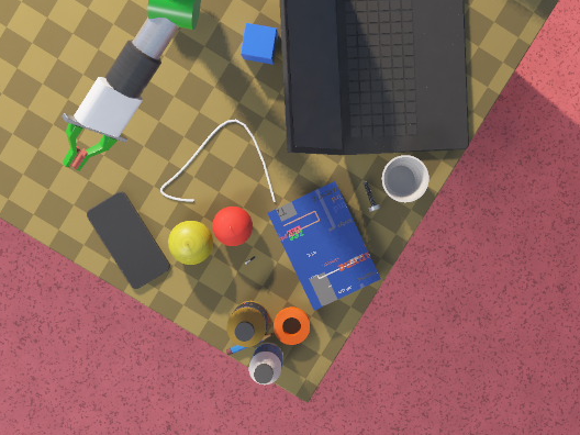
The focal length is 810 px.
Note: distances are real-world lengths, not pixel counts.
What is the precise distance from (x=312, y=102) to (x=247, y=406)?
1182mm

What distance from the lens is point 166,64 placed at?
4.561 feet

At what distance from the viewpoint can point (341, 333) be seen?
1396 millimetres

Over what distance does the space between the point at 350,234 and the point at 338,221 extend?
1.18 inches

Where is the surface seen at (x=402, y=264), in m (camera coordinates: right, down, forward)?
(0.305, 0.126, 2.184)

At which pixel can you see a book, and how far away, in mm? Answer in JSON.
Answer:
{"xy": [324, 245], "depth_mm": 1359}

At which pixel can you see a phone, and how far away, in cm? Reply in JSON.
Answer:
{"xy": [127, 240], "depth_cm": 139.4}

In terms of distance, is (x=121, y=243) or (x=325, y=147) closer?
(x=325, y=147)

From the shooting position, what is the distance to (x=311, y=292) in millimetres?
1362

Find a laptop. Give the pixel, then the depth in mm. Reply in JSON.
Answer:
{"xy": [374, 57], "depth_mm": 1367}

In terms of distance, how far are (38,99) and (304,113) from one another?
0.472m

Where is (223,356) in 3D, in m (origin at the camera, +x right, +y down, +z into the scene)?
(-0.180, 0.377, 2.208)

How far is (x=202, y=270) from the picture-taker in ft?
4.592

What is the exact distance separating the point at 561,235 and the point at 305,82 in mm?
1192

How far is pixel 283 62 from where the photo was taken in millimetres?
1197

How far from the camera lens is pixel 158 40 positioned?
1.058 meters

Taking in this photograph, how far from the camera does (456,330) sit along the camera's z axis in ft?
7.170

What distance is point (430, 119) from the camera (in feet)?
4.484
